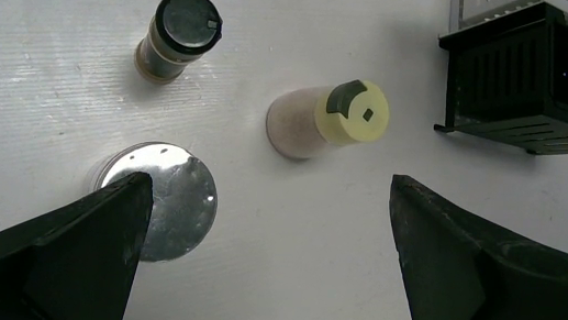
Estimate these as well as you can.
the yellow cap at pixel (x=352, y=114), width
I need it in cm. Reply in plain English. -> The width across the yellow cap at pixel (x=352, y=114) works out to 5.5 centimetres.
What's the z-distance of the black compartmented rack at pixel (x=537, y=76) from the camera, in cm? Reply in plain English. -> From the viewpoint of this photo, the black compartmented rack at pixel (x=537, y=76) is 39.2 centimetres away.
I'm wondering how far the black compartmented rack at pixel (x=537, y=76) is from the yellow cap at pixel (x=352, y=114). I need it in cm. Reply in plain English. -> The yellow cap at pixel (x=352, y=114) and the black compartmented rack at pixel (x=537, y=76) are 20.4 centimetres apart.
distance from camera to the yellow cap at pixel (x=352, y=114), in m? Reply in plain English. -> The range from the camera to the yellow cap at pixel (x=352, y=114) is 0.312 metres.
